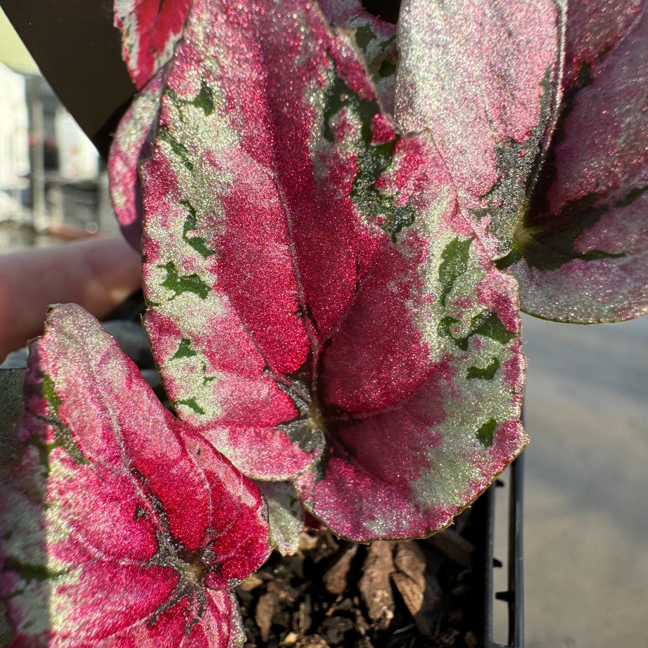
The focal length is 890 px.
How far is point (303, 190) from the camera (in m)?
0.161
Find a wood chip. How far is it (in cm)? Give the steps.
Location: (416, 585)
Edges: (403, 541), (431, 636)
Span in pixels = sqrt((431 - 403)^2 + (636 - 541)^2) = 99 px
Actual span ≈ 2.4 cm
Distance from the camera = focal length * actual span / span in pixels = 890 * 2.4 / 99 = 21.6 cm
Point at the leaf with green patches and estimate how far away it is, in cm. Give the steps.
Location: (283, 516)
Edges: (276, 481), (291, 555)
Span in pixels = sqrt((291 - 276)^2 + (555 - 481)^2) = 76 px
Actual span ≈ 1.6 cm
Distance from the camera = focal length * actual span / span in pixels = 890 * 1.6 / 76 = 18.7 cm
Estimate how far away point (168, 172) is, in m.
0.157
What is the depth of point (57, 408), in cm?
15.0
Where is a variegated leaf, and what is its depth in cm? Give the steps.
Location: (131, 157)
Edges: (126, 239), (163, 69)
Span in pixels = sqrt((163 - 126)^2 + (239 - 69)^2) = 174 px
Actual span ≈ 4.1 cm
Distance from the camera = focal length * actual span / span in pixels = 890 * 4.1 / 174 = 21.0 cm
